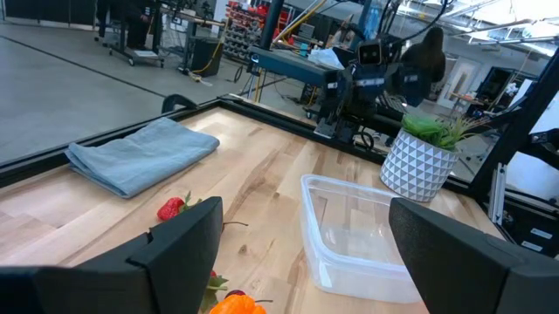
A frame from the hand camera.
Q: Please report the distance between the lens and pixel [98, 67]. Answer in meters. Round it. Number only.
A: 3.07
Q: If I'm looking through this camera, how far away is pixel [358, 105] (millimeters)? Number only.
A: 660
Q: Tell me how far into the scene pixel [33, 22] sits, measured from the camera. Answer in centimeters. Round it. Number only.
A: 375
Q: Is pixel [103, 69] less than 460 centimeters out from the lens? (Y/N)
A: Y
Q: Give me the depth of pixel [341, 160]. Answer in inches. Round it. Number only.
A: 23
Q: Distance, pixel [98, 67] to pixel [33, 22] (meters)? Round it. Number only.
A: 1.69
